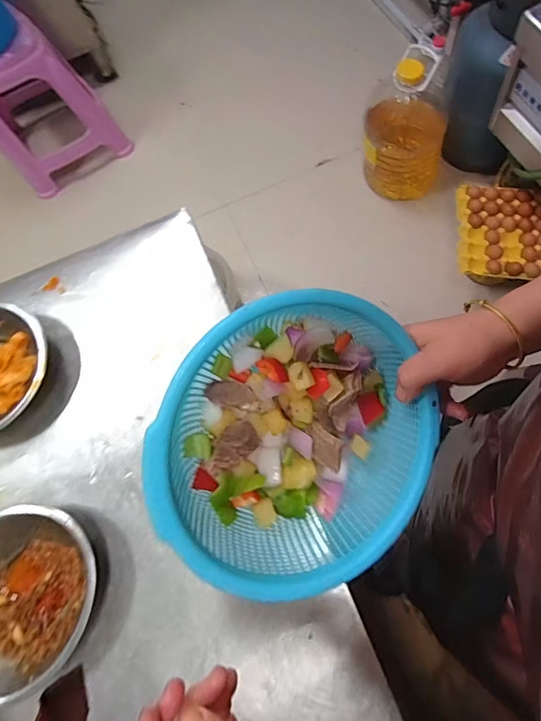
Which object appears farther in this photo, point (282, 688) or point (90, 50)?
point (90, 50)

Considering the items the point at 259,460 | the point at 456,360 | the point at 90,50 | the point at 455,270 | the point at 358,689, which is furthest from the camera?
the point at 90,50

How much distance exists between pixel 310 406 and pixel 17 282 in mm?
535

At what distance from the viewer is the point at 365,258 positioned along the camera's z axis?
146.4cm

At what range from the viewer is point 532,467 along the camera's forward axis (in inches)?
12.08

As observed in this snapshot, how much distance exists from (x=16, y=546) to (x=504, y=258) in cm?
115.0

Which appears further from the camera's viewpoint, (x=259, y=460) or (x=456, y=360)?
(x=259, y=460)

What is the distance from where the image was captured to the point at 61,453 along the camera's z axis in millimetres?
625

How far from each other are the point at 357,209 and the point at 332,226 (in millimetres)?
108

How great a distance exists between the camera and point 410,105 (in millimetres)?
1180

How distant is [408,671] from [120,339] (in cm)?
107.7

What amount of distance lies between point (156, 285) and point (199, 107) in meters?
1.428

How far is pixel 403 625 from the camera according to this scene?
3.956 ft

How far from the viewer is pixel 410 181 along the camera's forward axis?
1.343m

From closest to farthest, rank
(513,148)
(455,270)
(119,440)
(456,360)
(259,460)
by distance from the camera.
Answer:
(456,360) → (259,460) → (119,440) → (513,148) → (455,270)

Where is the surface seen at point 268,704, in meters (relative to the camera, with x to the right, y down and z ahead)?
(0.011, 0.333, 0.544)

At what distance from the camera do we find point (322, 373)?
1.124 feet

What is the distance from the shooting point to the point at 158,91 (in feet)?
5.455

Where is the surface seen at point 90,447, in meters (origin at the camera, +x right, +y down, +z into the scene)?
(-0.210, 0.090, 0.621)

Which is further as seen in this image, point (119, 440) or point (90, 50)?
point (90, 50)

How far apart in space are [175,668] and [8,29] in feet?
5.357

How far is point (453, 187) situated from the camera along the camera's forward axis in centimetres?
134.9

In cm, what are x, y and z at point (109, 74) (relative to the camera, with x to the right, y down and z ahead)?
(-65.4, -118.9, 169.0)
